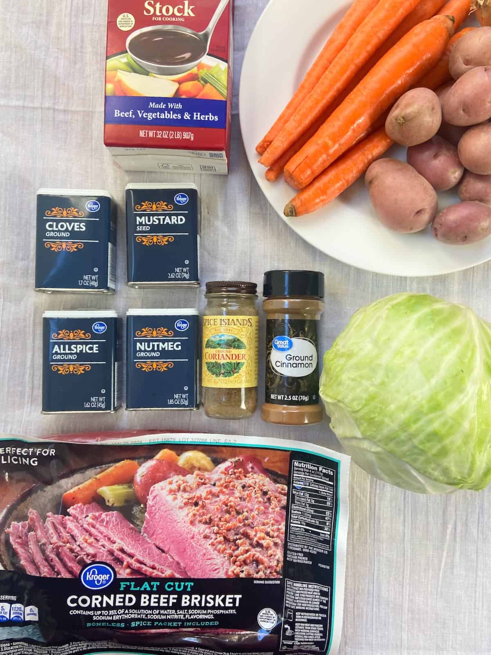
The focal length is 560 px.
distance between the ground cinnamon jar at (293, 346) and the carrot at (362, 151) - 15.7 centimeters.
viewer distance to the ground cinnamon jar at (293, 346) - 42.3 centimeters.
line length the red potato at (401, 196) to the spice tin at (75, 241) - 24.4 centimeters.
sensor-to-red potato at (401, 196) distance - 40.0 centimeters.
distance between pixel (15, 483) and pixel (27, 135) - 28.1 centimeters.
